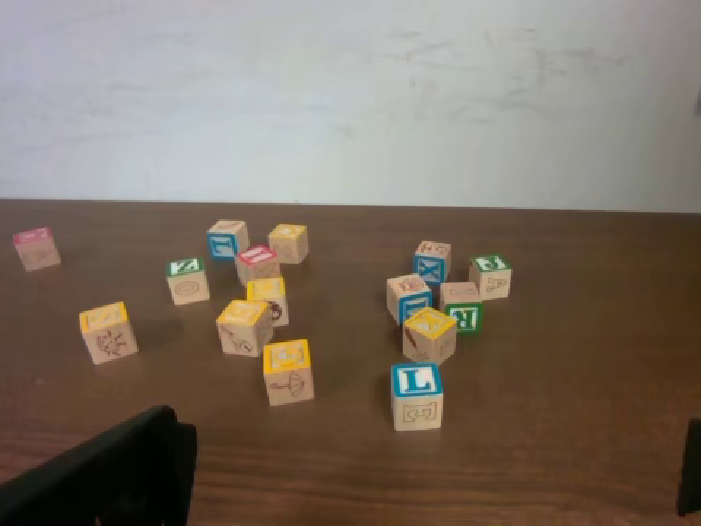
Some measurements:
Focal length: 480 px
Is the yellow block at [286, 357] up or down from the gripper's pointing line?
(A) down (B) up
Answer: (A)
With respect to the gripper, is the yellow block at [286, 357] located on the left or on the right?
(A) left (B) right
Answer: (A)
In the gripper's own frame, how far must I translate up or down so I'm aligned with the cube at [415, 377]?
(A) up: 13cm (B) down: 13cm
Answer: (B)
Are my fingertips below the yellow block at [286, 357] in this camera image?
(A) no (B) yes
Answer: (B)
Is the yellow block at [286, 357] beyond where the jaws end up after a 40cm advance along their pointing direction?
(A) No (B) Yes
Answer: (A)
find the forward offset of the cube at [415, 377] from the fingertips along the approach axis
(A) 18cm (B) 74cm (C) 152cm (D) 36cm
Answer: (A)
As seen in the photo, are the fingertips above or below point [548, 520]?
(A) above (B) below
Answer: (A)
